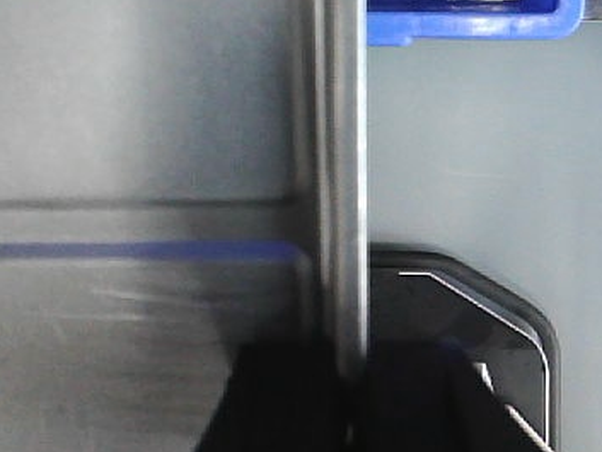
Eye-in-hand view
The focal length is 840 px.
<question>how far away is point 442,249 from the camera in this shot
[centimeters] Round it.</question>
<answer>Close to 106 cm.</answer>
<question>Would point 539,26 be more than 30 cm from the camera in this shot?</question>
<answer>yes</answer>
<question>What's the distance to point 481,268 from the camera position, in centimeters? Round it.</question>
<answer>It's about 104 cm away.</answer>
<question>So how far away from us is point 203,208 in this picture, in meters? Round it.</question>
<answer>It's roughly 0.12 m from the lens.</answer>
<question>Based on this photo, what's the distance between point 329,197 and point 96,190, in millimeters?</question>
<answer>About 34 mm.</answer>
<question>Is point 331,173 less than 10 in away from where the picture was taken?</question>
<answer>yes</answer>
